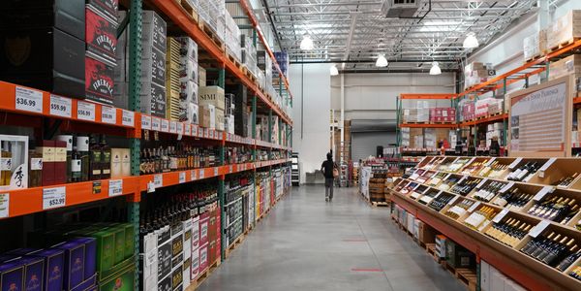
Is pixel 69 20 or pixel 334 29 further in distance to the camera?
pixel 334 29

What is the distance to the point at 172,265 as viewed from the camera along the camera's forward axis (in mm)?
3844

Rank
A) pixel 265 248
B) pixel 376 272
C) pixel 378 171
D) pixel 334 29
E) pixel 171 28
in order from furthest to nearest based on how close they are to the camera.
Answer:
pixel 334 29 → pixel 378 171 → pixel 265 248 → pixel 376 272 → pixel 171 28

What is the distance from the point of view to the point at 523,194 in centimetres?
453

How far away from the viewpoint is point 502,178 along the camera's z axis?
5.05m

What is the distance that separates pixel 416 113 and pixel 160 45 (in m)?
12.0

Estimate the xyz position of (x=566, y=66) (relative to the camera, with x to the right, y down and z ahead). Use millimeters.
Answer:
(5414, -1546, 8133)

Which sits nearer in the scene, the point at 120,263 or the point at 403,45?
the point at 120,263

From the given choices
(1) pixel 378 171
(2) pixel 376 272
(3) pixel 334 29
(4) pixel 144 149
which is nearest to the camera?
(4) pixel 144 149

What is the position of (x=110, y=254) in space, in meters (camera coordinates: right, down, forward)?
(-1.18, 0.71, 2.72)

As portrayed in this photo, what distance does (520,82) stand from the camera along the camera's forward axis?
53.8 feet

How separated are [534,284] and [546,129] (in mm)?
1857

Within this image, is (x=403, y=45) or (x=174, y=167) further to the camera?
(x=403, y=45)

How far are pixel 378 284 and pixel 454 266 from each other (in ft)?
3.67

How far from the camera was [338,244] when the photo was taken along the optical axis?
23.8ft

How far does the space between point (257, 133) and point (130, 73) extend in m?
6.63

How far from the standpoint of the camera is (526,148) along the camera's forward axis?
4.92m

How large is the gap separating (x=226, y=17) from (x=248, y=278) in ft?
11.5

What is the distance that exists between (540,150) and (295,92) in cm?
1725

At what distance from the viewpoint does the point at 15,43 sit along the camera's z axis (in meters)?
2.10

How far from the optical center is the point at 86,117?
236cm

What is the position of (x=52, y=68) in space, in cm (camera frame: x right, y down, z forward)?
(-118, -38, 206)

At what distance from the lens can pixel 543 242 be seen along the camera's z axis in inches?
138
